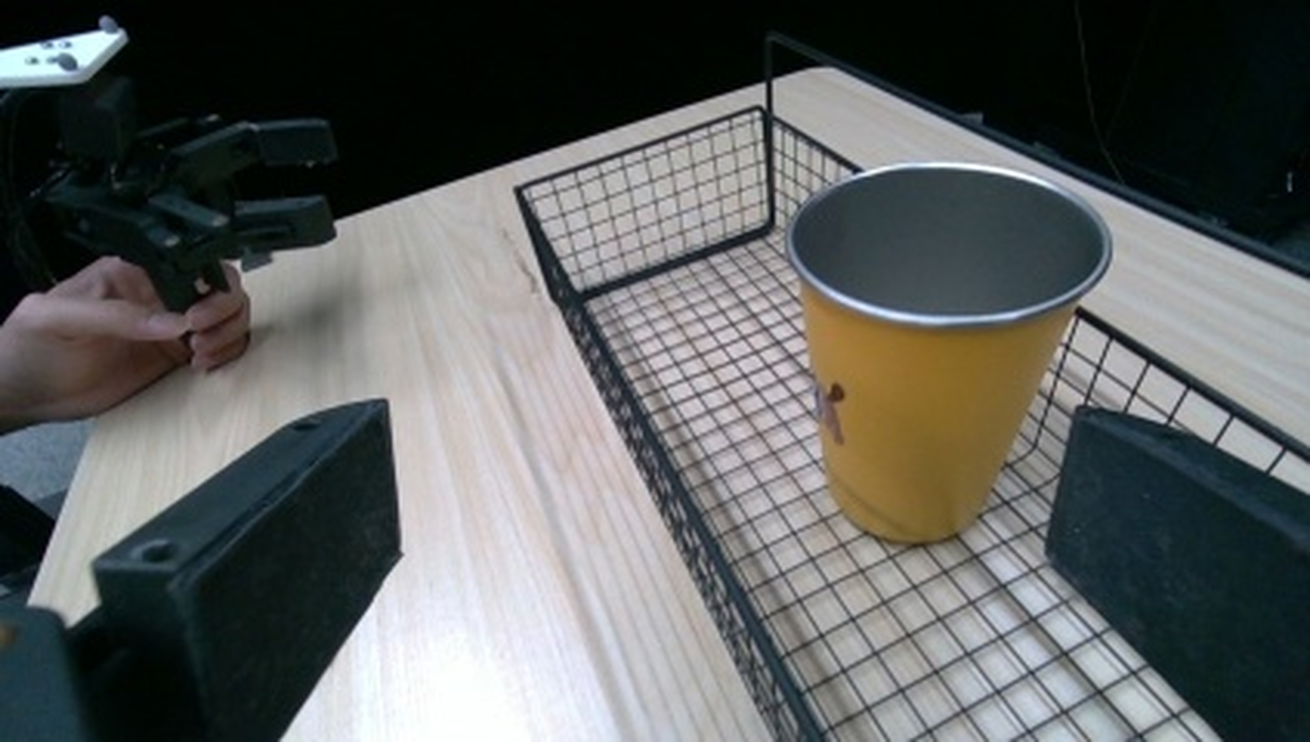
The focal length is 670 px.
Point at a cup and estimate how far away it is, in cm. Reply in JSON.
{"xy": [943, 357], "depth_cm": 17.1}
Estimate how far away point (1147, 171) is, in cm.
138.8
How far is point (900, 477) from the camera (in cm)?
21.4
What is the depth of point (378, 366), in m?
0.380
